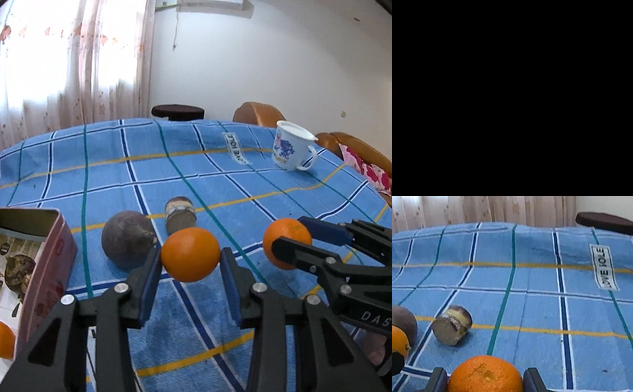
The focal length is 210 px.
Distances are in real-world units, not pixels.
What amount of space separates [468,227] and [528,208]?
4.995 feet

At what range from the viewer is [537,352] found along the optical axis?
0.647 ft

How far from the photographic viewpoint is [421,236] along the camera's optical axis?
429mm

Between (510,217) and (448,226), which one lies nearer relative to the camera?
(448,226)

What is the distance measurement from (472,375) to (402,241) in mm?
438

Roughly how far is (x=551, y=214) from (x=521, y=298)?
6.376 feet

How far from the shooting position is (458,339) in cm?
20.6

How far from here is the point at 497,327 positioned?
233 millimetres

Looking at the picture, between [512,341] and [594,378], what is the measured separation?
91 mm

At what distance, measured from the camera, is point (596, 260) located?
0.34 m

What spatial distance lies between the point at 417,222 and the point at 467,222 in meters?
0.40

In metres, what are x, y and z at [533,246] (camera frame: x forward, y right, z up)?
(0.366, 0.039, 0.083)

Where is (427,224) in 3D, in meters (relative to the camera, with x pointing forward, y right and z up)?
(1.196, -0.516, 0.445)

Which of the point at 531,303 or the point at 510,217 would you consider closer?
the point at 531,303

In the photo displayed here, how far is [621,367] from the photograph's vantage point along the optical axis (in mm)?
172

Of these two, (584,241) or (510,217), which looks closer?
(584,241)

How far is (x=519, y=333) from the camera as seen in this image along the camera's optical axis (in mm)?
222

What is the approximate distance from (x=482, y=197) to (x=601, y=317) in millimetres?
1331

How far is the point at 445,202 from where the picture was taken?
47.06 inches

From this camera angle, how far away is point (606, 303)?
0.880ft

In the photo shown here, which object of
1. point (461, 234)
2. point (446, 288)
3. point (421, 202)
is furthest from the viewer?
point (421, 202)

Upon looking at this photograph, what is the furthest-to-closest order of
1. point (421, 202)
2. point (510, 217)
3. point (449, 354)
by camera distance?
point (510, 217) → point (421, 202) → point (449, 354)

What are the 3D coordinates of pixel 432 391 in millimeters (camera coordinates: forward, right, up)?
(83, -35, -44)
